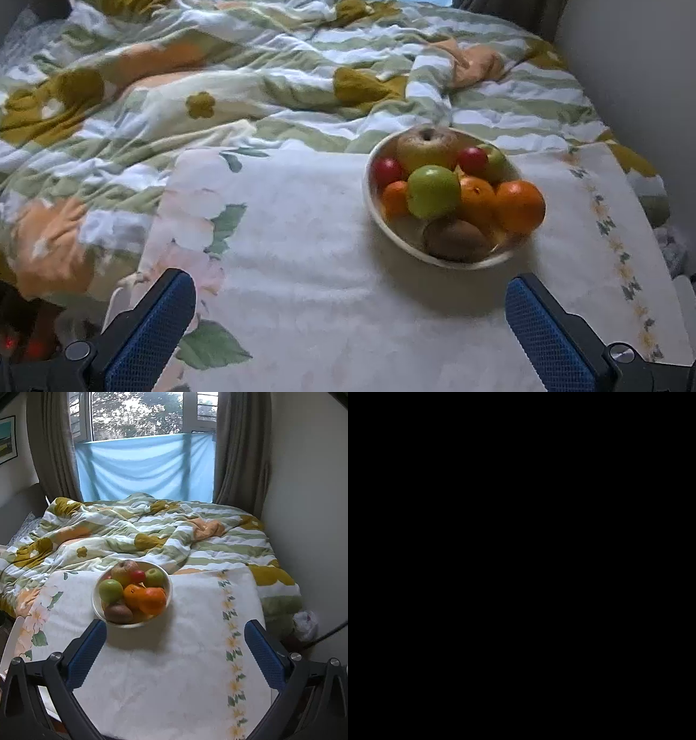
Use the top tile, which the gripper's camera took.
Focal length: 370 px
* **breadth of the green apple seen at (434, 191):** 53 mm.
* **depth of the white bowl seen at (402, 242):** 339 mm.
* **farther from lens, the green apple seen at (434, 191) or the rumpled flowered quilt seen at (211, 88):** The rumpled flowered quilt.
